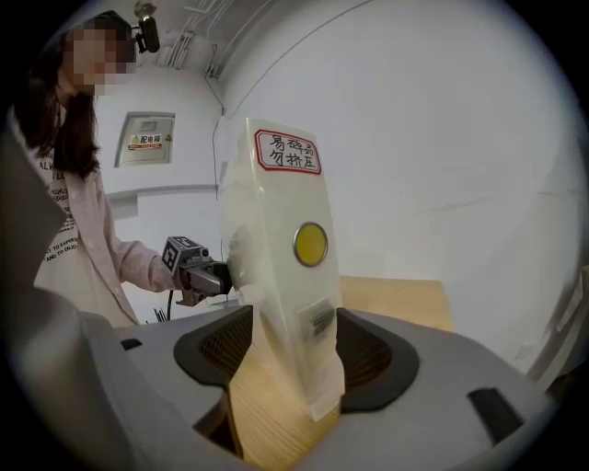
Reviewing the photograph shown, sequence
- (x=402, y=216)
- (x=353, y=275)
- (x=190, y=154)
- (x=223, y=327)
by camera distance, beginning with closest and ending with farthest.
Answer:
(x=223, y=327) < (x=402, y=216) < (x=353, y=275) < (x=190, y=154)

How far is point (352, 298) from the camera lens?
1.353 feet

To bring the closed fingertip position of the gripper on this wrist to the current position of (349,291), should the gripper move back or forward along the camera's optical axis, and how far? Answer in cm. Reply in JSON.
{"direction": "forward", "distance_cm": 34.8}

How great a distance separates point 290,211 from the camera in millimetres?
96

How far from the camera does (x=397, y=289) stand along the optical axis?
1.244ft

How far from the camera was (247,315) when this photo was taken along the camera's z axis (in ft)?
0.321

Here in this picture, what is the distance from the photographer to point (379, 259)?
0.464 metres

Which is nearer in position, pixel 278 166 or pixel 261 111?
pixel 278 166

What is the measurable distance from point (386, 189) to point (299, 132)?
427 millimetres

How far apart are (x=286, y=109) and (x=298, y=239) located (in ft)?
2.668

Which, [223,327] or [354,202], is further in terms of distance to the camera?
[354,202]

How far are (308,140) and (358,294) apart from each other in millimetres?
461

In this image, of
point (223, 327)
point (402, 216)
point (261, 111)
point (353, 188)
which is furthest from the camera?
point (261, 111)

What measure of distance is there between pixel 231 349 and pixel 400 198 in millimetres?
524

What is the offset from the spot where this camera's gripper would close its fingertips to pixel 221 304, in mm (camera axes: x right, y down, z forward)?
(-594, 485, 863)

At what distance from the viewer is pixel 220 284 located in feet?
0.695

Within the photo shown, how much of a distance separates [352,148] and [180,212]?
3.521 ft

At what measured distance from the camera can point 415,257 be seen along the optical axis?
1.232 feet

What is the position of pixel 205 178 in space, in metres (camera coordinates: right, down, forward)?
(-0.694, -0.451, 0.906)

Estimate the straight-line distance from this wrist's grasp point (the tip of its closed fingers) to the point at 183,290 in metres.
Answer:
0.273

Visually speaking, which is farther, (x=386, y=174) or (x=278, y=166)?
(x=386, y=174)

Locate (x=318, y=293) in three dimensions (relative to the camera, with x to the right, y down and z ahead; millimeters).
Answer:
(17, 43, 101)

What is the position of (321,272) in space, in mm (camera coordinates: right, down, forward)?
(19, 27, 103)

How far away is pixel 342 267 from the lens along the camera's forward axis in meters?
0.577

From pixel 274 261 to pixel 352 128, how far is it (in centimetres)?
57.2

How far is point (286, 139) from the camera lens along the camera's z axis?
9.3 centimetres

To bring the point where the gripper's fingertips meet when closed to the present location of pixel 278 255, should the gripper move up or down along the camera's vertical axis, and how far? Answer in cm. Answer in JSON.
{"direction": "up", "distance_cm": 4.1}
